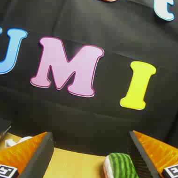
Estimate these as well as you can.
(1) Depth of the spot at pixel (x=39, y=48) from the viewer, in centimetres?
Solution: 82.8
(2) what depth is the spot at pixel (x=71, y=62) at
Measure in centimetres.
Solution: 85.4
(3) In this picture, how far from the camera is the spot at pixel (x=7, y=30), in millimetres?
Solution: 792
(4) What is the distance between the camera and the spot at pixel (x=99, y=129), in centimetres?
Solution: 92.9
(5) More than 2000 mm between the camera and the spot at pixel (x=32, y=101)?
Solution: no
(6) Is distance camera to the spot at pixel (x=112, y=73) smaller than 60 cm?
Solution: no
